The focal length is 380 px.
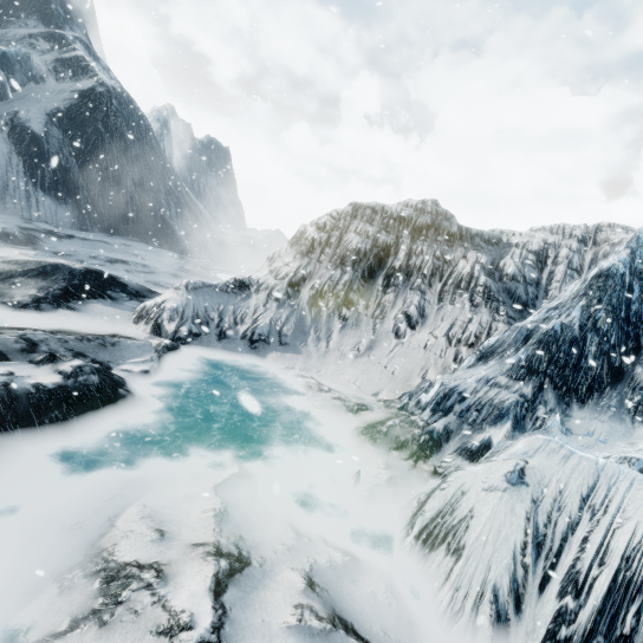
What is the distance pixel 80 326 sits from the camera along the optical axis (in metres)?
8.04

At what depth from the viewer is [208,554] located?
2974mm

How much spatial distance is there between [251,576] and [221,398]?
4.13 m

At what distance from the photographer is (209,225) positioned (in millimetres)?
39916

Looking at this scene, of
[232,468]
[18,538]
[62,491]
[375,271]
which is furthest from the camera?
[375,271]

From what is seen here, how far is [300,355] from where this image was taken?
9301mm

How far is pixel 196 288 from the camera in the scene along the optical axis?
10.2 meters

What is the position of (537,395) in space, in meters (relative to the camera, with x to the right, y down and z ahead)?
(3.79, 1.30, 6.55)

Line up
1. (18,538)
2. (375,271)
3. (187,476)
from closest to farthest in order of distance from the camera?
(18,538), (187,476), (375,271)

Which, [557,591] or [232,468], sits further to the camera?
[232,468]

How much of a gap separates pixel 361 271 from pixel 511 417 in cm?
626

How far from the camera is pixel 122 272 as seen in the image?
14.7 m

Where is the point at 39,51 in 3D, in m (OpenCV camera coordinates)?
(-21.43, -20.50, 29.94)

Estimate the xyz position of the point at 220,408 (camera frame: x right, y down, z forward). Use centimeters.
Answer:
(-175, 151, 652)

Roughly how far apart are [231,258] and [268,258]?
65.2 feet

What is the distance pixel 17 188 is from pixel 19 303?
1804 cm

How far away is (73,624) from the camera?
2.39 meters

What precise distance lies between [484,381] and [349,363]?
327 cm

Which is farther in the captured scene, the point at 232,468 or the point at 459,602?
the point at 232,468

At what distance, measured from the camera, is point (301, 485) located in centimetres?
474

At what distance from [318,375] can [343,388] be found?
0.70 meters

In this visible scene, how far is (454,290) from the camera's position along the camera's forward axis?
419 inches
